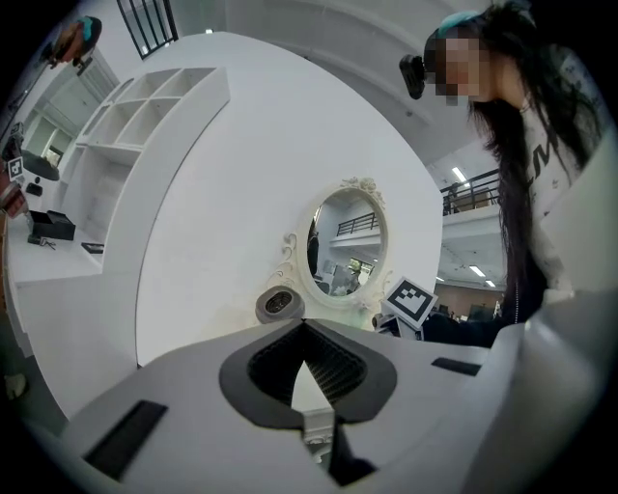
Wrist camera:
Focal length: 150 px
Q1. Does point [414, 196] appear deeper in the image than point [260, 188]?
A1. Yes

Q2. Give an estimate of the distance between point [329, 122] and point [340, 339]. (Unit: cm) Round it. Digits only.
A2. 110

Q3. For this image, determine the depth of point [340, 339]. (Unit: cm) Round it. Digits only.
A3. 7

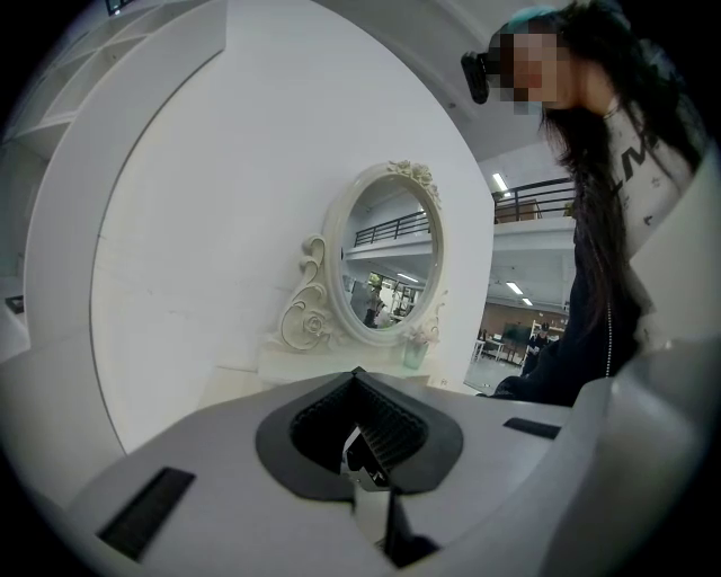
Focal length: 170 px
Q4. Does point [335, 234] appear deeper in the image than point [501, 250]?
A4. No

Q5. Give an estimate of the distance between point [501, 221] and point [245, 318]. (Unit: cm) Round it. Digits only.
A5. 395

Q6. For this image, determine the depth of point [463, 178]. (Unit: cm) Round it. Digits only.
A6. 80

